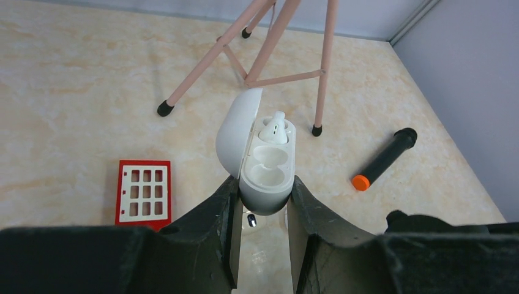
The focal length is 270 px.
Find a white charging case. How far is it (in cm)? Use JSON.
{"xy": [258, 162], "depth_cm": 12.1}
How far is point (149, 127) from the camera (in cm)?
41.5
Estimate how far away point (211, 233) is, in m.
0.07
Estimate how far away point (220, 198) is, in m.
0.10
